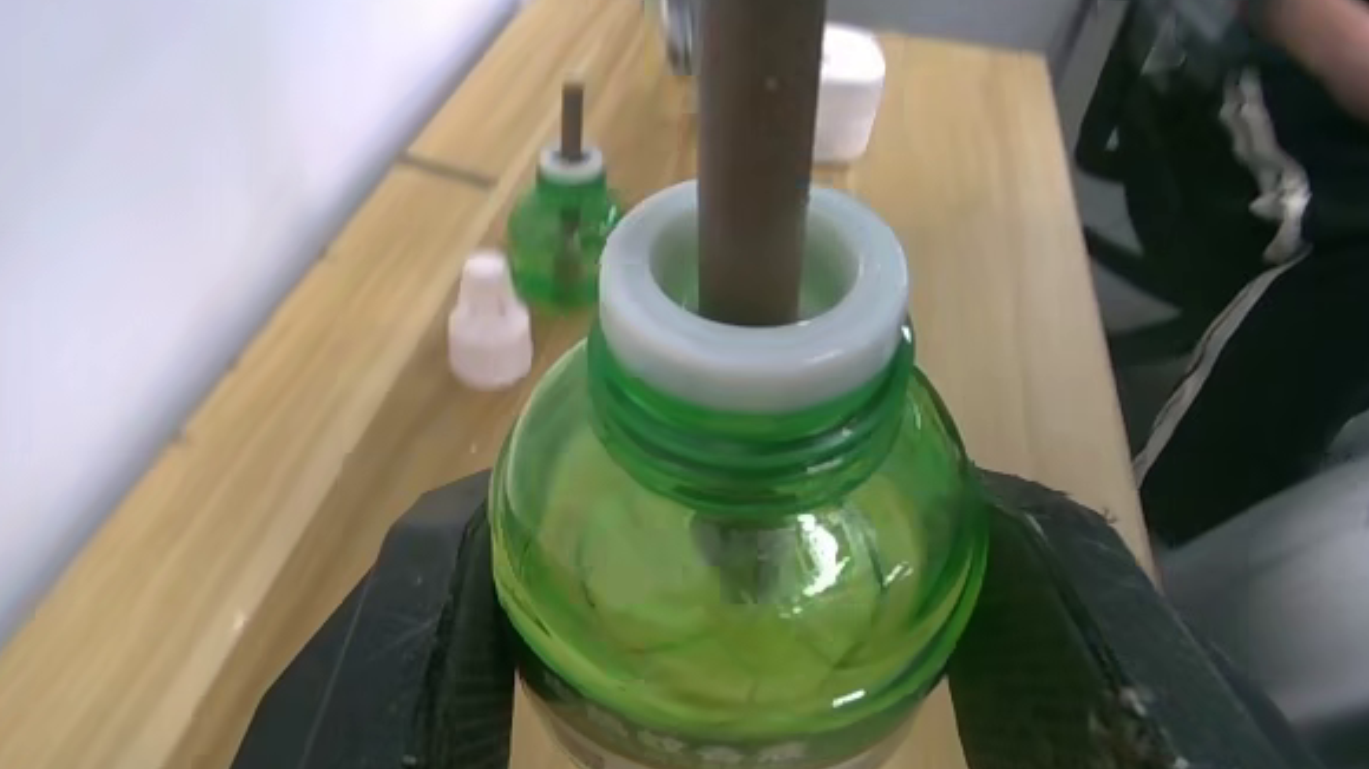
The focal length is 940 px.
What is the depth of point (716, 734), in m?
0.07
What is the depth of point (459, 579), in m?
0.07
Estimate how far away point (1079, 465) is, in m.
0.28
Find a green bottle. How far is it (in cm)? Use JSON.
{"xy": [735, 510], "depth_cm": 6.8}
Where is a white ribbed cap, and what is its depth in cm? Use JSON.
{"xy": [489, 319], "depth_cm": 28.5}
